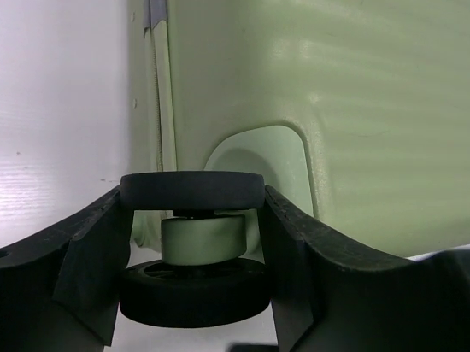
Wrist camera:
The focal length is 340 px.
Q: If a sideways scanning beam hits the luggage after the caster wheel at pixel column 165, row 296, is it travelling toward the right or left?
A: Right.
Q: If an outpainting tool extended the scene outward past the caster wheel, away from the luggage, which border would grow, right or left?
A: Left.
